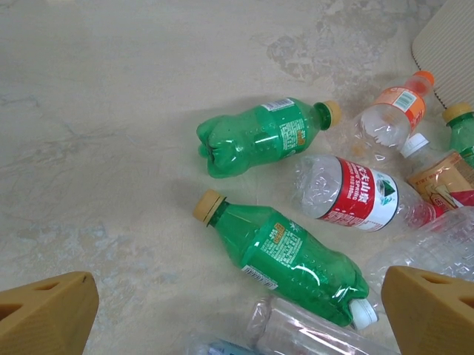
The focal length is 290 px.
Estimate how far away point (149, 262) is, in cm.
26.4
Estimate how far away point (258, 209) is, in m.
0.250
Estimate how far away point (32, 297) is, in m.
0.071
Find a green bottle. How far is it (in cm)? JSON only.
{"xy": [277, 129], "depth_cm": 27.6}
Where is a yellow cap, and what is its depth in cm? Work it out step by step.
Location: (211, 200)
Opposite edges: (198, 219), (217, 192)
Size in the image = √((217 - 198)² + (219 - 192)²) = 33 px
Actual size ≈ 2.9 cm
Depth = focal length × actual size / size in the image = 290 × 2.9 / 33 = 25.5 cm
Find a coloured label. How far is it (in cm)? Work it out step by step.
Location: (366, 203)
Opposite edges: (354, 226), (372, 169)
Size in the image = √((372 - 354)² + (226 - 169)²) = 60 px
Actual size ≈ 5.6 cm
Depth = focal length × actual size / size in the image = 290 × 5.6 / 60 = 27.1 cm
